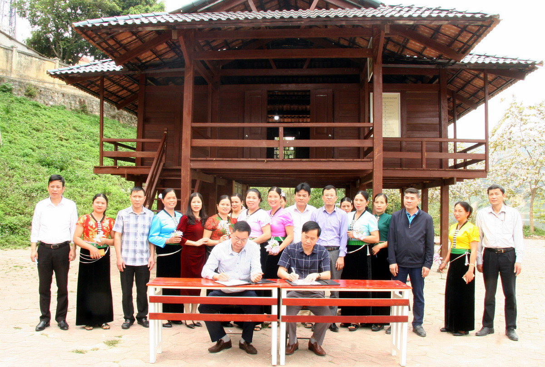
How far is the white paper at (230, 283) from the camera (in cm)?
377.9
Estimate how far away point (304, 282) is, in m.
3.779
